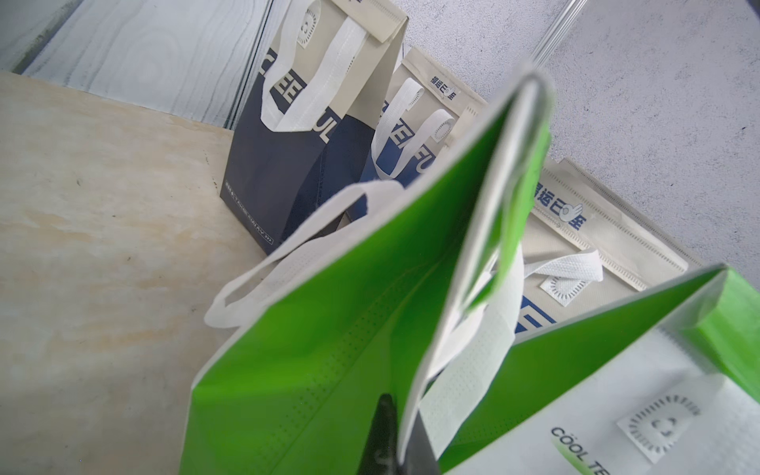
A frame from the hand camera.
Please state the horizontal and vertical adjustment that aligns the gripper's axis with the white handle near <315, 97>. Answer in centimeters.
Left: 6.4 cm, then up: 9.5 cm
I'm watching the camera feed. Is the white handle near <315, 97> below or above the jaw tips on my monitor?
Above
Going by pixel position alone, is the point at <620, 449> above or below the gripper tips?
Below
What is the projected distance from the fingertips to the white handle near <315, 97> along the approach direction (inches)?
7.8 in
